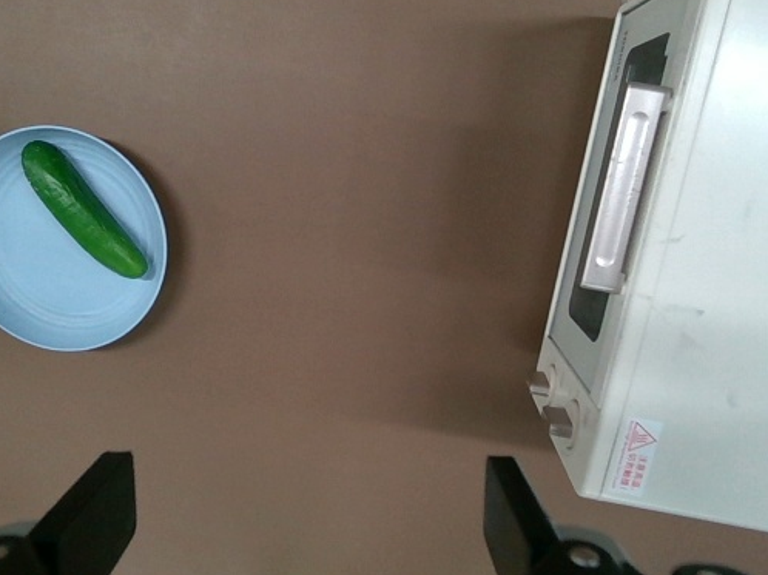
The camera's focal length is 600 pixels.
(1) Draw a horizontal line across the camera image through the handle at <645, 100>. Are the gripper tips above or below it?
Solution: below
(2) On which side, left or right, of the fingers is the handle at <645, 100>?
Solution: right
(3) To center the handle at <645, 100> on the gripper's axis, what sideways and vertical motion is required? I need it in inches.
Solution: right 7.3, then up 4.7
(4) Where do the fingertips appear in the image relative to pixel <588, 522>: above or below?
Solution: above
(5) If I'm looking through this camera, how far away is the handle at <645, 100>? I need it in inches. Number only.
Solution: 14.4
